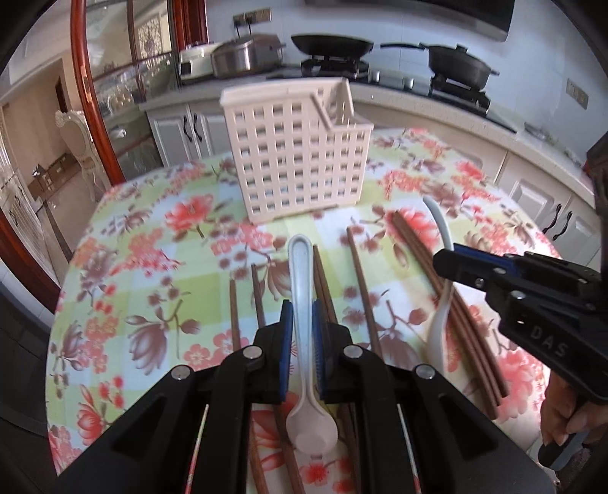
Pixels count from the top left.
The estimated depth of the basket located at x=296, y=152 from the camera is 217 millimetres.
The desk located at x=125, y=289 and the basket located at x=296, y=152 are 246 millimetres apart.
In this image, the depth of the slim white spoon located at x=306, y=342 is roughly 119 millimetres.
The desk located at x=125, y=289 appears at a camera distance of 214 millimetres.
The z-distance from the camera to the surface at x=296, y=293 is 134 millimetres.
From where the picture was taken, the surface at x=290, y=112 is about 184 millimetres away.
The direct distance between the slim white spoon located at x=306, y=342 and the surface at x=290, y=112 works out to 184 millimetres.
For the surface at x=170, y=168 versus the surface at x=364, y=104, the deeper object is the surface at x=364, y=104.
